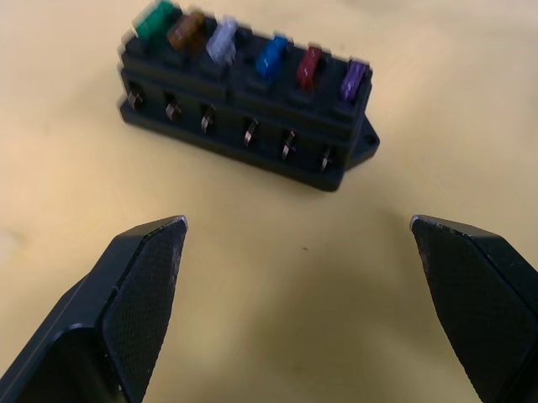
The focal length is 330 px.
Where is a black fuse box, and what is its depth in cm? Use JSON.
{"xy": [174, 88], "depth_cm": 11.7}
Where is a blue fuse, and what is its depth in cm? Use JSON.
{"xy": [270, 59], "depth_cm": 11.0}
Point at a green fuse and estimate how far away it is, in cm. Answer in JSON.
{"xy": [154, 24], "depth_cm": 11.6}
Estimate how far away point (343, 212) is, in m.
0.120
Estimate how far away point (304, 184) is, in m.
0.124
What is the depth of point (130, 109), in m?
0.127
